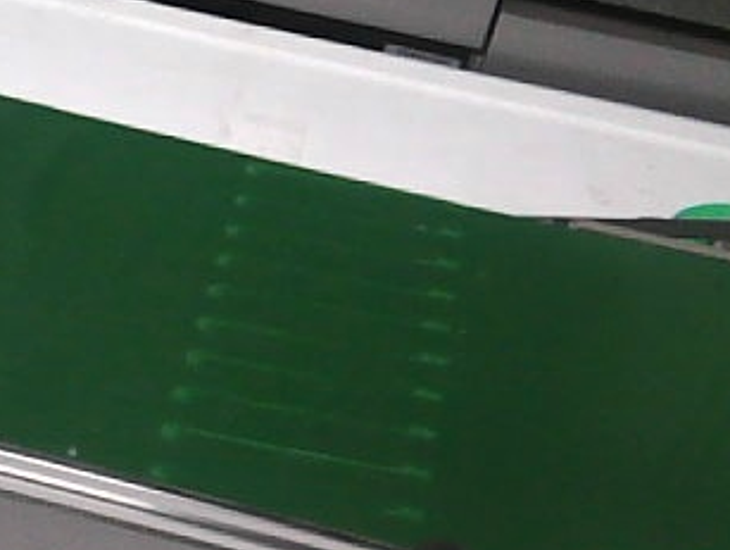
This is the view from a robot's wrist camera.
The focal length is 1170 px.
(1) 20 cm — is the surface at x=329, y=296 closer than that to the camera?
Solution: No
(2) What's the extra depth of the surface at x=345, y=194 beyond the surface at x=203, y=451, in cm? Roughly is fine.
Solution: Depth difference is 8 cm.
(3) hey which is further back, the surface at x=540, y=27 or the surface at x=602, y=229
Solution: Looks like the surface at x=540, y=27.
(4) Find the real distance, not the image one, between the surface at x=602, y=229 and the surface at x=345, y=194. Measure in cm. Roughly is fine.
Solution: That's roughly 9 cm.
(5) Are the camera and the surface at x=414, y=486 separated by more than 50 cm?
Solution: No
(6) What is the distance between the surface at x=414, y=486 and the surface at x=329, y=296, measured point to point, in cm? Roughly is fine.
Solution: It's about 7 cm.
(7) Estimate the distance from the camera to the surface at x=345, y=294. Measure in cm. Roughly is fine.
Solution: It's 39 cm away.
